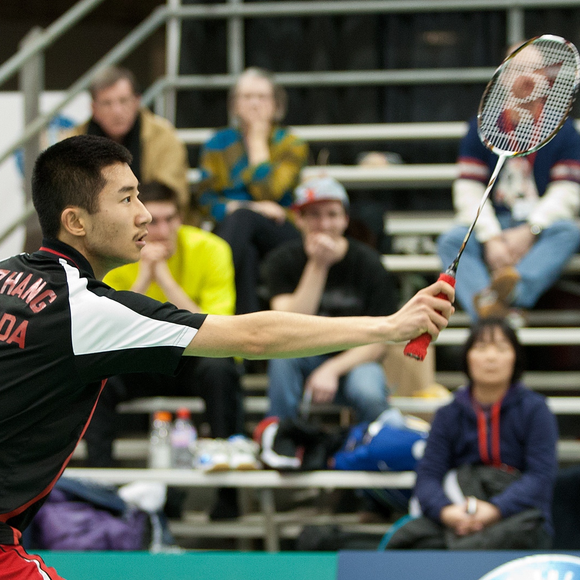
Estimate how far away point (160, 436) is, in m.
10.258
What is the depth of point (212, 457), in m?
9.609
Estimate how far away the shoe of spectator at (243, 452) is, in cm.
963.3
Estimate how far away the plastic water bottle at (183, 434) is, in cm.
1009.4
